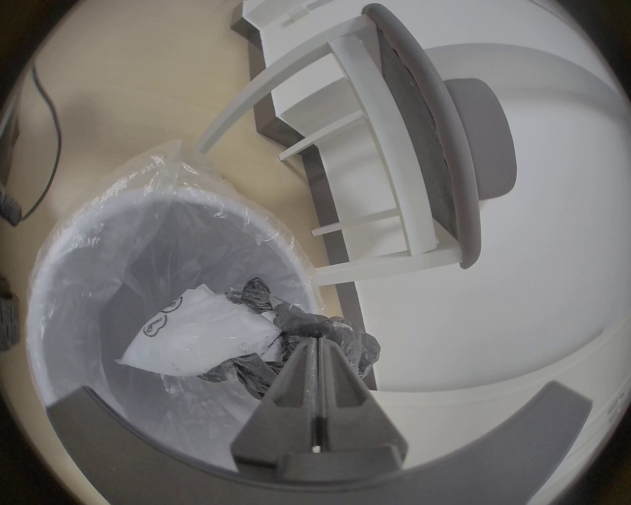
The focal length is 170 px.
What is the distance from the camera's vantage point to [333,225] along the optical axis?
64.9 cm

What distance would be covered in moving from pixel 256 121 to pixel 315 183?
0.361 m

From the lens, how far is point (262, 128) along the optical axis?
49.6 cm

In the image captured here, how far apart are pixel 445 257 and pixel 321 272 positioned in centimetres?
19.4

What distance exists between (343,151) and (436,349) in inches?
37.98

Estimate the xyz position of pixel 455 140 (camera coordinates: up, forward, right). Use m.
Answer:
(0.115, 0.121, 0.144)

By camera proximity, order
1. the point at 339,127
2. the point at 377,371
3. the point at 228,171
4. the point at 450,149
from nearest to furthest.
the point at 450,149 → the point at 228,171 → the point at 339,127 → the point at 377,371

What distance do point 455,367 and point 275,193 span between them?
3.522 feet

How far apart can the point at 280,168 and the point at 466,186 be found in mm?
597

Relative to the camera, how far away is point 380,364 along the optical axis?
2.437 feet

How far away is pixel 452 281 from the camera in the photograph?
54.3cm

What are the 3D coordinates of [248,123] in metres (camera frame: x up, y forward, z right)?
(0.451, 0.477, -0.230)

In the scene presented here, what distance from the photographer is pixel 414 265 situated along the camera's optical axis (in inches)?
8.61

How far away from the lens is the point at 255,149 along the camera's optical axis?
1.610 ft

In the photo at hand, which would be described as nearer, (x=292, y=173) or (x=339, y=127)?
(x=339, y=127)

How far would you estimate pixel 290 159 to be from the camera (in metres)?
0.668

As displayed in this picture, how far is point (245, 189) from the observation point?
1.408 feet

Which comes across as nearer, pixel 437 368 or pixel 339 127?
pixel 339 127

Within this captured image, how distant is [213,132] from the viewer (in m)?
0.243

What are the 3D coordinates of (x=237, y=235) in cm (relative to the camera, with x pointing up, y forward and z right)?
(1.6, 13.9, -6.7)

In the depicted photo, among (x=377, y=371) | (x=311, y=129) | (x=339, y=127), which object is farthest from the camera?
(x=377, y=371)

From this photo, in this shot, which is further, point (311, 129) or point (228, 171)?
point (311, 129)

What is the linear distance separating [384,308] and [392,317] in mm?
54
